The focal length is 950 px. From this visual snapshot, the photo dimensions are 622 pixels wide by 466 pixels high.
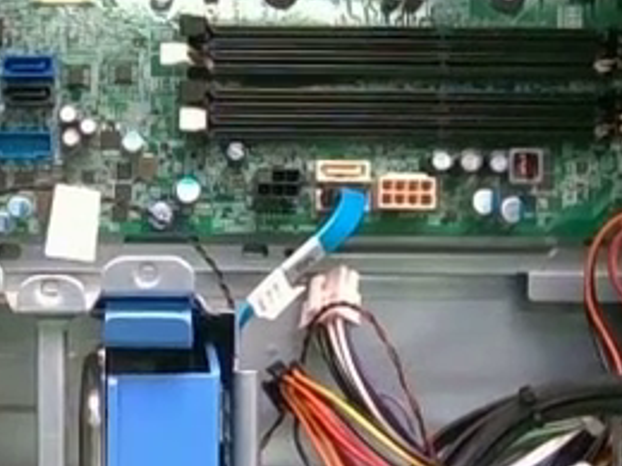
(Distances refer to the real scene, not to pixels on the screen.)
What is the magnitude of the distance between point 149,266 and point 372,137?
0.160 metres

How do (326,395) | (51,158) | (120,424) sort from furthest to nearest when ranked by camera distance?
(51,158) → (326,395) → (120,424)

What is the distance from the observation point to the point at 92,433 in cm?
17.9

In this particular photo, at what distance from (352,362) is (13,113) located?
0.454ft

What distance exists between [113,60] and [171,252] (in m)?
0.066

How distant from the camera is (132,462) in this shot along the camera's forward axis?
17.2cm

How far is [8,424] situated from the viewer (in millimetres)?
316

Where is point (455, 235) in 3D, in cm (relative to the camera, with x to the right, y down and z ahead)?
(4.7, 0.1, 33.3)

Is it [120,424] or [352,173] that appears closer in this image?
[120,424]

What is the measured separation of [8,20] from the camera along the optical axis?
1.014ft

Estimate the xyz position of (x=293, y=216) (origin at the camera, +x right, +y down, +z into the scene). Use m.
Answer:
(-0.007, -0.005, 0.322)

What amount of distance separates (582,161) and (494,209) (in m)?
0.034

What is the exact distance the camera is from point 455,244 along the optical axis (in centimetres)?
33.9

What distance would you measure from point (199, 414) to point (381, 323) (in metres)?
0.167

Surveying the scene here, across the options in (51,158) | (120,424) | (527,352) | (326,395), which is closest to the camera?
(120,424)

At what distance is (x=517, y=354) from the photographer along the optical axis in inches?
13.56

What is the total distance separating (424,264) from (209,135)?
8.7cm

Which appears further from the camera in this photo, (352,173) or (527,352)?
(527,352)

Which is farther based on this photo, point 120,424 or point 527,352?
point 527,352

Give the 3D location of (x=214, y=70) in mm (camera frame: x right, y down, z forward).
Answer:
(-32, -52, 312)

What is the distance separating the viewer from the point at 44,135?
0.306m

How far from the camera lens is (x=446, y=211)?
331mm

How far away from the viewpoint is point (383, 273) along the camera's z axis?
33.6 cm
